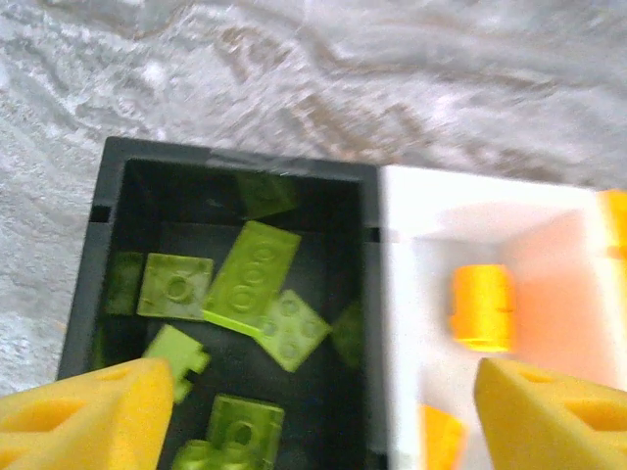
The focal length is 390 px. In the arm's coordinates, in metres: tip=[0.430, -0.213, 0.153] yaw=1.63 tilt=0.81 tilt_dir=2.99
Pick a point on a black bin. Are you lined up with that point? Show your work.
Black bin: pixel (196, 163)
Going straight down, the gripper lands at: (273, 375)
Error right in the picture: about -0.043 m
Error up in the picture: about 0.085 m
Picture right, in the arm's axes = (cos(yaw), sin(yaw)) = (cos(1.63), sin(1.63)) = (-0.059, 0.998)
Picture up, in the arm's axes = (-sin(yaw), cos(yaw)) = (-0.998, -0.059)
Move = error right * picture right + error up * picture up = -0.043 * (-0.059, 0.998) + 0.085 * (-0.998, -0.059) = (-0.082, -0.048) m
Target = tip + move = (0.430, -0.213) + (-0.082, -0.048) = (0.348, -0.261) m
Length of the move = sqrt((-0.082)^2 + (-0.048)^2) = 0.095 m
Lined up (within 0.02 m)? 0.095 >= 0.02, so no
